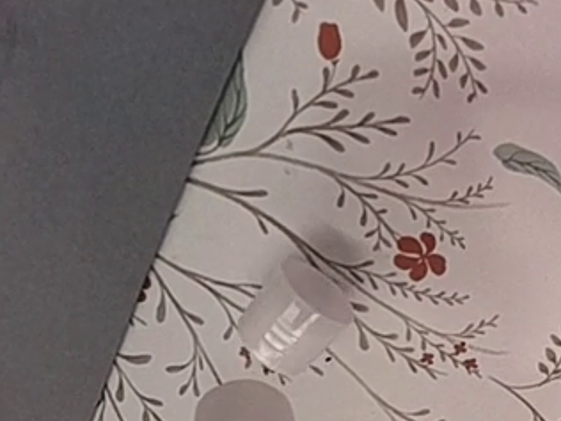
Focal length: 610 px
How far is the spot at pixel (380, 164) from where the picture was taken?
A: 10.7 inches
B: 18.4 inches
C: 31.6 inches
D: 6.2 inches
D: 6.2 inches
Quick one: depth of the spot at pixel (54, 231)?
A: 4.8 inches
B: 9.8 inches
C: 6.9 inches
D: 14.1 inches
C: 6.9 inches
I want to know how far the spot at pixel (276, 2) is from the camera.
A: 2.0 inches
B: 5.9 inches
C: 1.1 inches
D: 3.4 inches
B: 5.9 inches
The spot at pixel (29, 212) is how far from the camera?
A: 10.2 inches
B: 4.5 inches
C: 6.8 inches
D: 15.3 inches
C: 6.8 inches
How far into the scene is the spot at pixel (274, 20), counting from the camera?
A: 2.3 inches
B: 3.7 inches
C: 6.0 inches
C: 6.0 inches
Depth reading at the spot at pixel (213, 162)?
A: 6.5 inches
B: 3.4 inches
A: 6.5 inches
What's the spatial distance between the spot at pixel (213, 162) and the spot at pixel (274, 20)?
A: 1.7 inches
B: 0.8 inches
A: 1.7 inches
